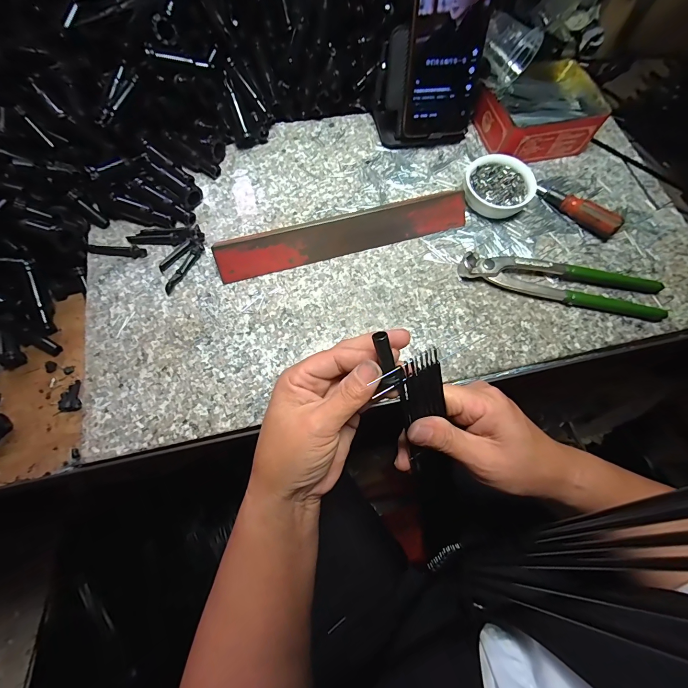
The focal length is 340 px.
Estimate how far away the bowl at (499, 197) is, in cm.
36.7
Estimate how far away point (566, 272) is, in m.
0.327
